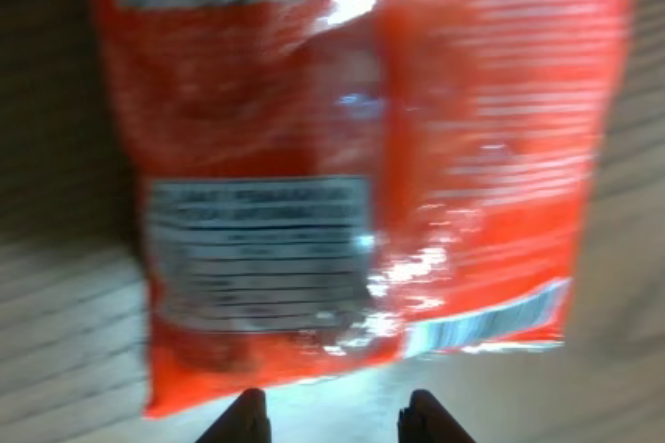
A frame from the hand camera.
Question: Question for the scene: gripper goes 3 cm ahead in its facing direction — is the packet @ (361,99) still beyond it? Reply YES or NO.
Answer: NO

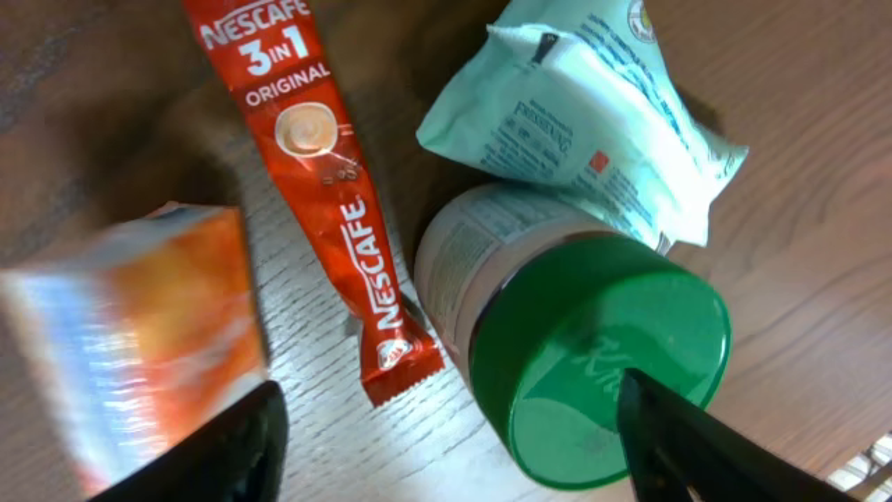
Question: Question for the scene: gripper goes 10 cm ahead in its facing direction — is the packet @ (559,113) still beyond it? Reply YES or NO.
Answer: NO

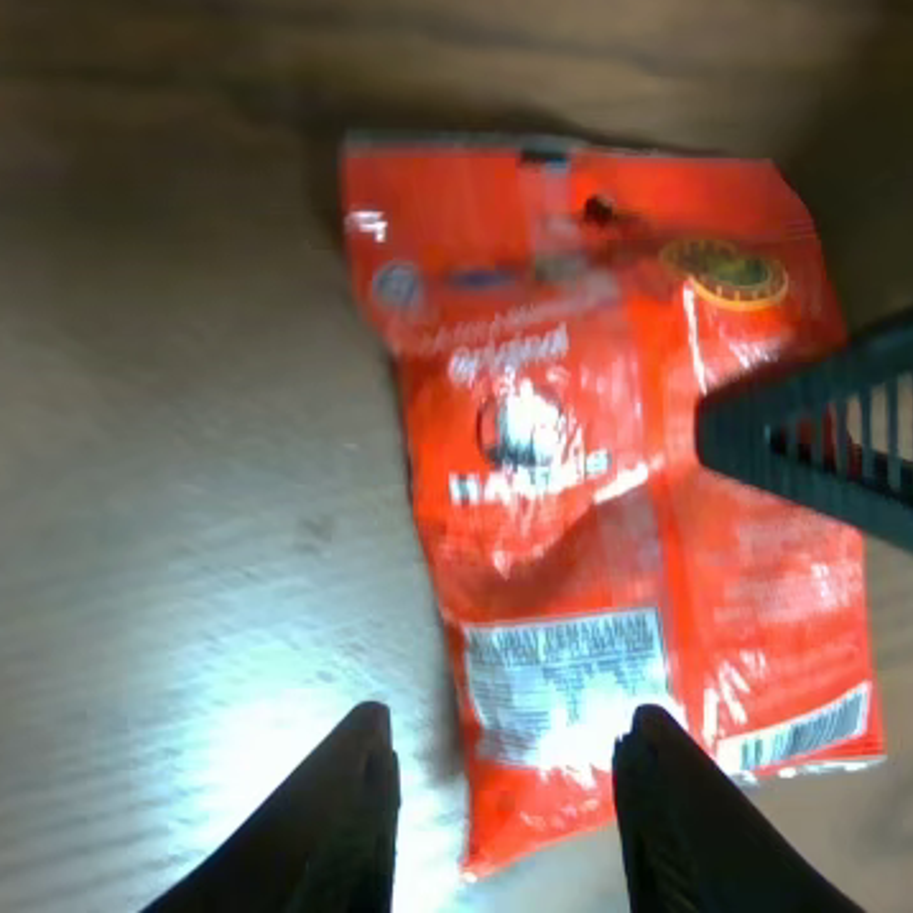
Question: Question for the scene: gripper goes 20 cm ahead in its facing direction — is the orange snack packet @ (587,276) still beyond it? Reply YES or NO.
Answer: NO

